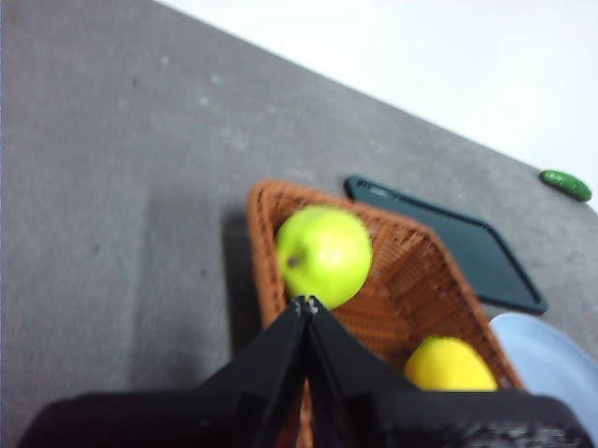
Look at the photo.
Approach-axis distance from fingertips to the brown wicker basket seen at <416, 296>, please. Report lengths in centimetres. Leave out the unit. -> 22.7
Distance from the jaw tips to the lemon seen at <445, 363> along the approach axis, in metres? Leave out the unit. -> 0.125
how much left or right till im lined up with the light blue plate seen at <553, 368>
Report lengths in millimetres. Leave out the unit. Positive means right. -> 265
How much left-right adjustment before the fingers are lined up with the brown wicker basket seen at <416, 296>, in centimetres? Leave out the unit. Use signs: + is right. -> 9.7
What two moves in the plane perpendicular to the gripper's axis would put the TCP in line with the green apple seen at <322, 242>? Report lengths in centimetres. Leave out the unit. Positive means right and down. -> 1.0, 3.7
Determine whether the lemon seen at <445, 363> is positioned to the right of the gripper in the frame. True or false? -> true
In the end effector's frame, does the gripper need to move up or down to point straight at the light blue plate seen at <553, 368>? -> down
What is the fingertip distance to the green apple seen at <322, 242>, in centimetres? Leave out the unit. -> 15.5
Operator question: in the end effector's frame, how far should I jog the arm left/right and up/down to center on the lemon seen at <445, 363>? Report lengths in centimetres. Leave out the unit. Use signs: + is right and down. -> 9.0, 11.3
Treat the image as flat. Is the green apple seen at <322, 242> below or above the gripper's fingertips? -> above
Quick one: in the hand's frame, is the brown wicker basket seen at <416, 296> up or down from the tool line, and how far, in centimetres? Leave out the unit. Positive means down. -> 12.1
